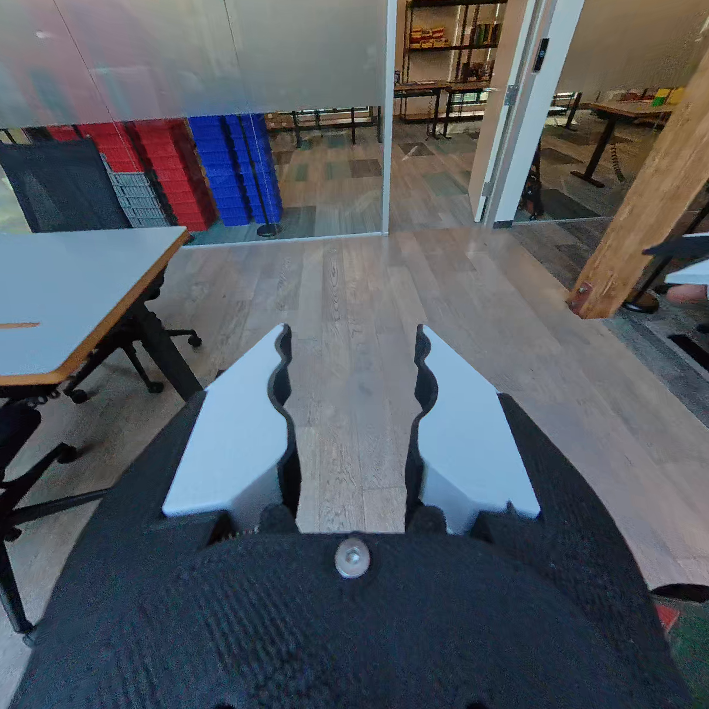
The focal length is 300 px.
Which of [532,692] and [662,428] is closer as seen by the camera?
[532,692]

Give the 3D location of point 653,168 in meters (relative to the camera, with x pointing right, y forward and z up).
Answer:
(1.330, 1.324, 0.829)

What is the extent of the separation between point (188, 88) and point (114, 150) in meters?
0.978

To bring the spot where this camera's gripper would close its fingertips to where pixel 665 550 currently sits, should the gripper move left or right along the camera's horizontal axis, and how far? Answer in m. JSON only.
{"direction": "right", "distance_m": 1.029}

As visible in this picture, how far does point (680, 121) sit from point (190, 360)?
252.1 cm

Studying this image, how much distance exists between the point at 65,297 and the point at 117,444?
32.19 inches

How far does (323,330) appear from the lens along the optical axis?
1857 millimetres

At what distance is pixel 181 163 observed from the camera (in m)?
2.625

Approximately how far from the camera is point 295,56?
191.3 cm

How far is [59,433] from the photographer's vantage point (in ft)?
4.604

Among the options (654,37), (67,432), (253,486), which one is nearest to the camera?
(253,486)

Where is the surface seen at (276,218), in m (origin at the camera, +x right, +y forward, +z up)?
(-0.813, 3.083, 1.414)

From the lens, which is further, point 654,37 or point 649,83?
point 649,83

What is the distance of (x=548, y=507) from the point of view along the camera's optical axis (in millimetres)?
62

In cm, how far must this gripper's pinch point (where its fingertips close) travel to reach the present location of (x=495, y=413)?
8.5

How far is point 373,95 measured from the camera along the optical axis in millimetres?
2075

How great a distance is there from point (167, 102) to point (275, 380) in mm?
2894

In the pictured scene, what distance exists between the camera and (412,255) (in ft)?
8.121

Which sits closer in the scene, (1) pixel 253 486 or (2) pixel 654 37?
(1) pixel 253 486

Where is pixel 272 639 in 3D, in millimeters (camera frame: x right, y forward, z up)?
(-11, 42, -40)

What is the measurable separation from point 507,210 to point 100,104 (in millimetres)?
3175

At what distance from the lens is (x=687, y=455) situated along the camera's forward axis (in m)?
1.198

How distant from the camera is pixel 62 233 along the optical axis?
3.776ft

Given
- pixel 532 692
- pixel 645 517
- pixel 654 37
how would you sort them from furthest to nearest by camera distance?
1. pixel 654 37
2. pixel 645 517
3. pixel 532 692

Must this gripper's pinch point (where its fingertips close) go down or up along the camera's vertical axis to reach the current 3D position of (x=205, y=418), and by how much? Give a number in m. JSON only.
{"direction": "down", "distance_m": 0.032}

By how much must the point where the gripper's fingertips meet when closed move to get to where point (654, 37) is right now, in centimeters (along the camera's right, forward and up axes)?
(200.2, 183.0, 209.9)

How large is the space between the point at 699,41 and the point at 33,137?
4.748 m
